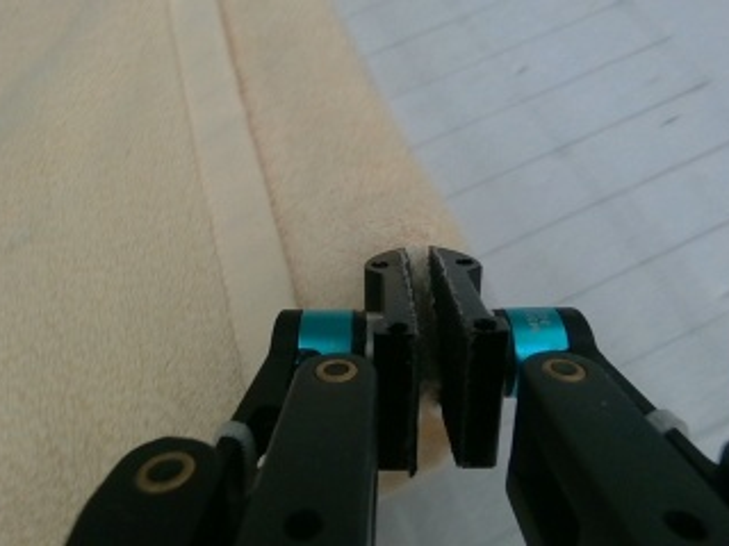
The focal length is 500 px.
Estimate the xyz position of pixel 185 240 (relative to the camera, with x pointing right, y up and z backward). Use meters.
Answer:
(-0.051, 0.009, -0.141)

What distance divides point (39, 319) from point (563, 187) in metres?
0.149

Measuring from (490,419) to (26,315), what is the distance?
12.7 centimetres

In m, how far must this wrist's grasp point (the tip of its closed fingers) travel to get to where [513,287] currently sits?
0.034

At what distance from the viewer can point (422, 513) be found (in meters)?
0.109

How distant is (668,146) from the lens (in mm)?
140

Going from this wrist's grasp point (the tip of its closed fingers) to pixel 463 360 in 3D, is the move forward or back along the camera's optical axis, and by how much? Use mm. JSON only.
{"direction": "back", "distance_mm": 33}

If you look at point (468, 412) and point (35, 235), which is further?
point (35, 235)

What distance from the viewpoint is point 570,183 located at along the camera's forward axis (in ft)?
0.453

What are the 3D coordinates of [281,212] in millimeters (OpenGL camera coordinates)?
(-24, 17, -142)

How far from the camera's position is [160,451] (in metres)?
0.058

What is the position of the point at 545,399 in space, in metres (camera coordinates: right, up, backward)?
(0.023, -0.016, -0.064)

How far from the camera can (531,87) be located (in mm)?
152

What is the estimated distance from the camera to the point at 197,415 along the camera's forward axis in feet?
0.330

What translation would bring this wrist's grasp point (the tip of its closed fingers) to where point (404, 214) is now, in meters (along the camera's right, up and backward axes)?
(0.002, 0.023, -0.027)

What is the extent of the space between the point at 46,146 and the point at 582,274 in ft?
0.548

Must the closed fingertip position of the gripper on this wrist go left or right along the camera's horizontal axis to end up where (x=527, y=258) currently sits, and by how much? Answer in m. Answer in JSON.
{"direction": "right", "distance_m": 0.034}

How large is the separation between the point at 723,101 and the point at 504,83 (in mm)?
63

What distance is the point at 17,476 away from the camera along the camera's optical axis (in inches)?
4.64

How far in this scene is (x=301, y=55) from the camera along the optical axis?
0.164m

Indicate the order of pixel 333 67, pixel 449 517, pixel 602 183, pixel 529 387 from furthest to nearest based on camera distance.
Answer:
1. pixel 333 67
2. pixel 602 183
3. pixel 449 517
4. pixel 529 387

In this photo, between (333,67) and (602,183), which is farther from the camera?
(333,67)

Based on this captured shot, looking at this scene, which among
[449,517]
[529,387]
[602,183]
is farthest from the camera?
[602,183]

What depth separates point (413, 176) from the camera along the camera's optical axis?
0.471 feet

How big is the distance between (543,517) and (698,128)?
128 mm

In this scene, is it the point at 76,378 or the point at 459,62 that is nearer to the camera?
the point at 76,378

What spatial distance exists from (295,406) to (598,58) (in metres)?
0.148
